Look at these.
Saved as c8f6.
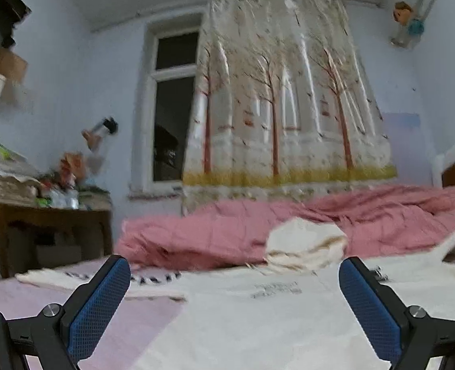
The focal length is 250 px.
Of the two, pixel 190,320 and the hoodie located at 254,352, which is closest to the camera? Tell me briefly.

I'd say the hoodie located at 254,352.

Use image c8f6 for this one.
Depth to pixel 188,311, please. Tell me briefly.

Roughly 41 centimetres from the viewpoint.

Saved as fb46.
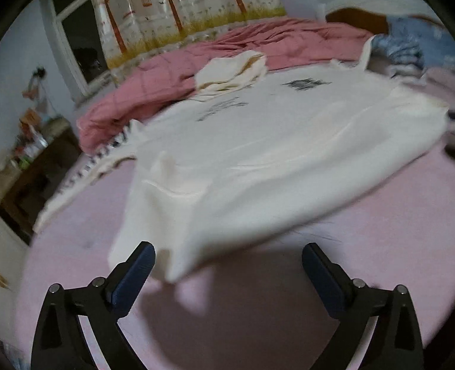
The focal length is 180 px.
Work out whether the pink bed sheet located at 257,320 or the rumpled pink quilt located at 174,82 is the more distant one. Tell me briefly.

The rumpled pink quilt is the farther one.

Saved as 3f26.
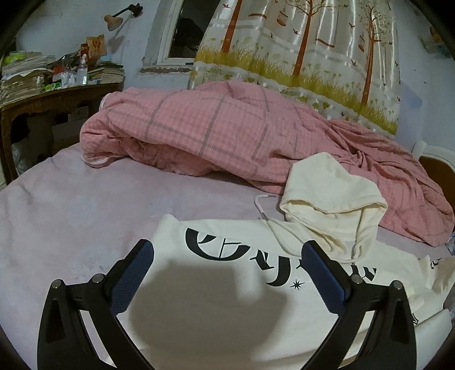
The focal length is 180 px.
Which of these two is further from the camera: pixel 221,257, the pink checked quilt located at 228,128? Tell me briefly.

The more distant is the pink checked quilt located at 228,128.

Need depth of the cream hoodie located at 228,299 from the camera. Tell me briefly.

That's 17 centimetres.

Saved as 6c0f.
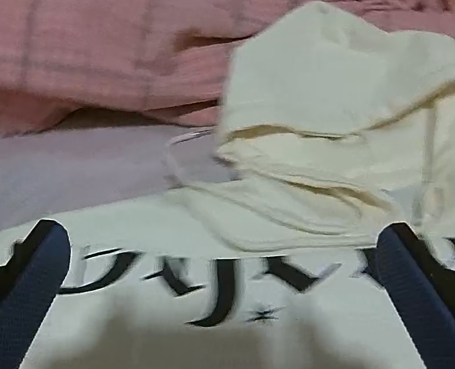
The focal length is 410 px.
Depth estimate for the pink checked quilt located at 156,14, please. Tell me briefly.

37 centimetres from the camera.

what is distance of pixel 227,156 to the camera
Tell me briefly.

The camera is 36 centimetres from pixel 227,156.

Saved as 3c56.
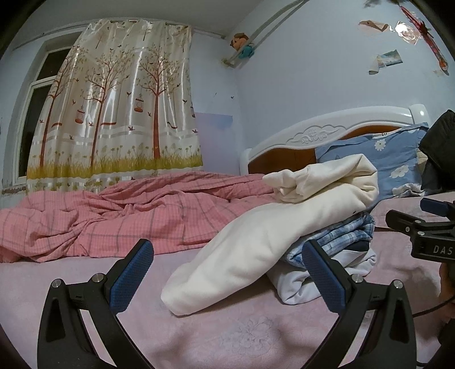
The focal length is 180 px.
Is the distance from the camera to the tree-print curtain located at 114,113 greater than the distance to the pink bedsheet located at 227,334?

yes

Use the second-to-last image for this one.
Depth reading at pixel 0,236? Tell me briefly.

Its depth is about 26 centimetres.

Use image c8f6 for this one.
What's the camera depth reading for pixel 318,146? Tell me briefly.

It's roughly 138 centimetres from the lens.

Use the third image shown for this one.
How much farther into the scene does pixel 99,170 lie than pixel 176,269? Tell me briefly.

Around 15 centimetres, I think.

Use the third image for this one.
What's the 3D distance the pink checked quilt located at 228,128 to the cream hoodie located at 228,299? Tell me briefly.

I'd say 29 centimetres.

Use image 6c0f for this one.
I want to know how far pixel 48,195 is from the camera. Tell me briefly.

It's about 31 centimetres away.

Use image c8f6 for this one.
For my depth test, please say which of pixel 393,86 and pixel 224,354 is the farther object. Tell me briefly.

Pixel 393,86 is the more distant one.

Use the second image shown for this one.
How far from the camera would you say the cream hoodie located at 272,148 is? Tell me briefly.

About 21 centimetres from the camera.

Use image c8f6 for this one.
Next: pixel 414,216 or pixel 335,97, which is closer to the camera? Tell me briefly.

Going with pixel 414,216.

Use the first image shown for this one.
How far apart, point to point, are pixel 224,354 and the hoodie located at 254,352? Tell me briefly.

About 4 centimetres, straight-line.

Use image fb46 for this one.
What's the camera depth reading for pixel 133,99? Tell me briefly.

Maybe 53 centimetres.

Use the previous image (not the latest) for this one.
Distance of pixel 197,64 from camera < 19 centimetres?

no

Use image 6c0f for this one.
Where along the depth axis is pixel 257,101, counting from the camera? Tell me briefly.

It's 37 centimetres away.

